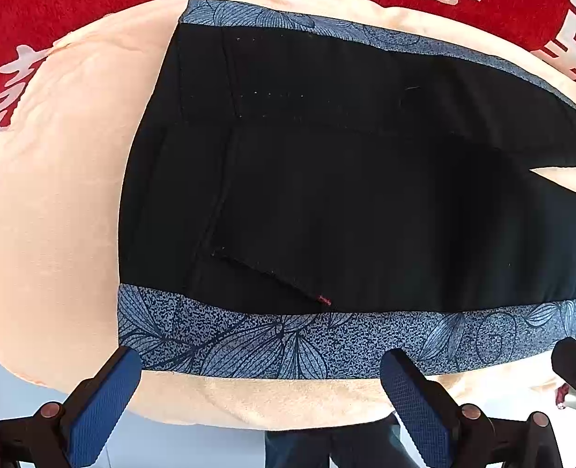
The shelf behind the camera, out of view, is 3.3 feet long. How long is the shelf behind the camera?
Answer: The shelf behind the camera is 3.3 feet long.
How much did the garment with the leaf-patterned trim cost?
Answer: The photo doesn't show its price, so I can't tell.
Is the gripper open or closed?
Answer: It's open.
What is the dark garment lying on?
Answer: It is lying on a cream-colored cloth or cushion.
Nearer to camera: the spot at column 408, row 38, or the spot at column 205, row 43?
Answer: spot at column 205, row 43
